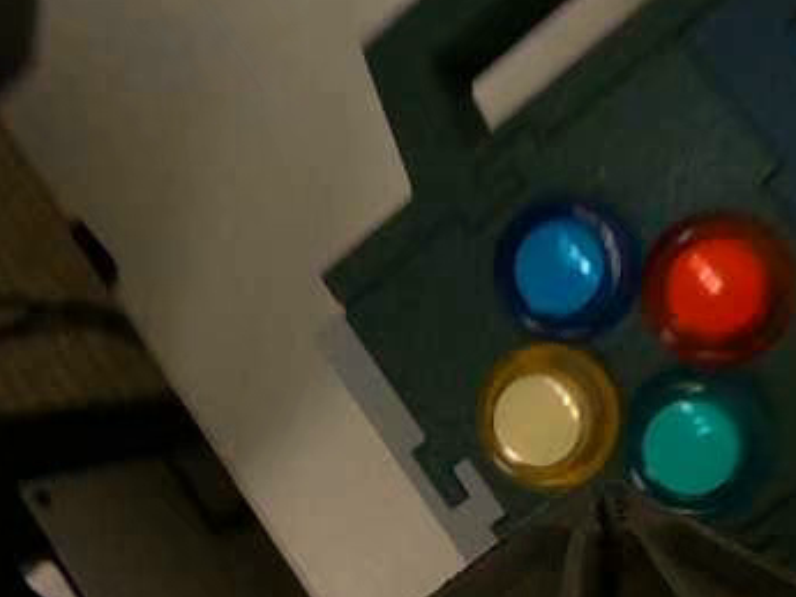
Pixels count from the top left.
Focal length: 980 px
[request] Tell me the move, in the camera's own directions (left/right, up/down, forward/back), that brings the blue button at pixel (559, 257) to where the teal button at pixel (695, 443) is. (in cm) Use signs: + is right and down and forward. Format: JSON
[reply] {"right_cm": 2.8, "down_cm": 4.0, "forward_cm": -1.1}
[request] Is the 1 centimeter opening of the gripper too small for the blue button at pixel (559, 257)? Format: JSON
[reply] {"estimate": true}
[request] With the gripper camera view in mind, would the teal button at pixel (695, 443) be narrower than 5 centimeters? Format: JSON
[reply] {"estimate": true}
